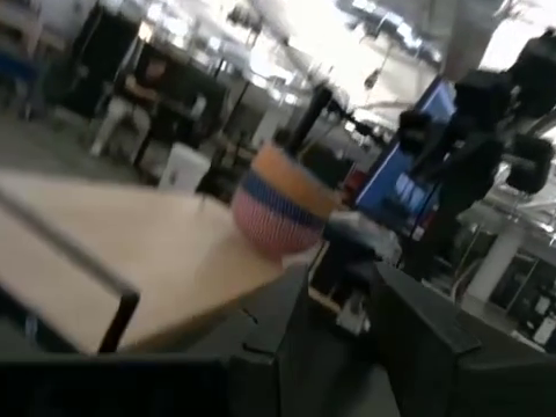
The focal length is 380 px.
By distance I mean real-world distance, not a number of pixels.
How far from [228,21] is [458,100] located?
5.031 meters

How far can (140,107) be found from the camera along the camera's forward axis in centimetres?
418.9

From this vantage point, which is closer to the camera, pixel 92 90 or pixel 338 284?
pixel 338 284

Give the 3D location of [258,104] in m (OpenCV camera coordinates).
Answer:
(-0.227, -1.281, 4.682)

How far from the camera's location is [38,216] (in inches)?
10.06

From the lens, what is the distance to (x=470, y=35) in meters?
2.987

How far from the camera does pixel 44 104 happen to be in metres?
4.058

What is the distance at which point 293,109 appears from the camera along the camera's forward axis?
16.181 feet

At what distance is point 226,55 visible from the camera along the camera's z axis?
4.885 meters

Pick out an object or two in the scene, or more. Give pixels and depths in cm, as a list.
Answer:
- shelf [80,271]: 22.1 cm

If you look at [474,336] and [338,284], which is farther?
[338,284]

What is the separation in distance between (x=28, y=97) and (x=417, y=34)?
13.252 ft

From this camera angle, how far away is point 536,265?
4174 millimetres

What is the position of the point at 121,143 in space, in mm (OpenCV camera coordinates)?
(-1718, -720, 4267)

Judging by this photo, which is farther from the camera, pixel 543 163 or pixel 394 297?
pixel 543 163

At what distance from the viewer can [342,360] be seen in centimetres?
61.9

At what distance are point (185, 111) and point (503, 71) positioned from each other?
4.210m

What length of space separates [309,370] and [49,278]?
1.405ft
